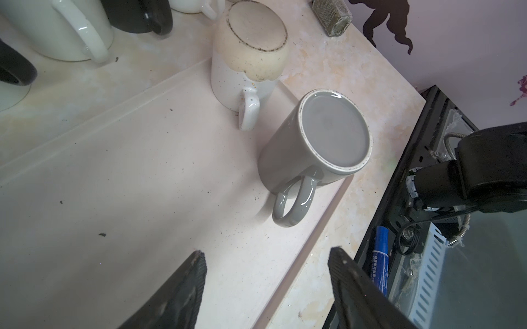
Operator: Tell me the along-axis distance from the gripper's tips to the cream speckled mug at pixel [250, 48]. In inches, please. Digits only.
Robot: 5.8
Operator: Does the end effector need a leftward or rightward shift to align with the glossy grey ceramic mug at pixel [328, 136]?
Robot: right
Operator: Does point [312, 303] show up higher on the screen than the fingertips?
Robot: no
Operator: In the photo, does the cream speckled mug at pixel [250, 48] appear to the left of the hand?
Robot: yes
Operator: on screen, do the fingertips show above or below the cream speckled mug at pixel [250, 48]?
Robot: below
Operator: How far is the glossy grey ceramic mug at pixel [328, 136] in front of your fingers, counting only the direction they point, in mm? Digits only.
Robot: 82
